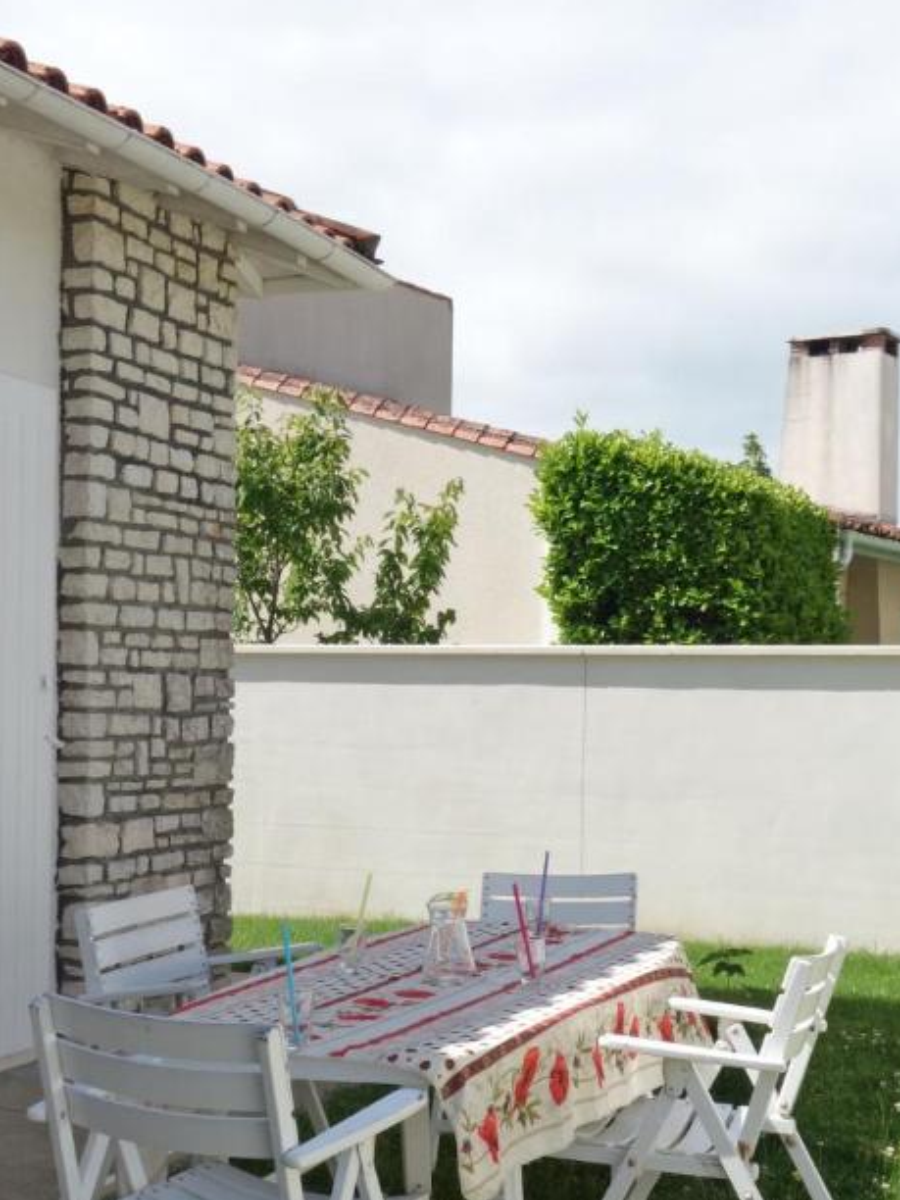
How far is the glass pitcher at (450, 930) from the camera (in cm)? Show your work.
Opposite edges: (443, 892), (451, 978)
True span ~ 22.3 cm
Span in the image = sqrt((451 - 443)**2 + (978 - 892)**2) = 86 px
Focal length ~ 1720 px
Distance from the camera = focal length * true span / span in the image = 1720 * 22.3 / 86 = 446.0 cm
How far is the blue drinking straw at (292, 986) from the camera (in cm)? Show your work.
Opposite edges: (289, 926), (296, 1045)
True span ~ 26.1 cm
Span in the image = sqrt((296 - 289)**2 + (1045 - 926)**2) = 119 px
Distance from the camera = focal length * true span / span in the image = 1720 * 26.1 / 119 = 377.2 cm
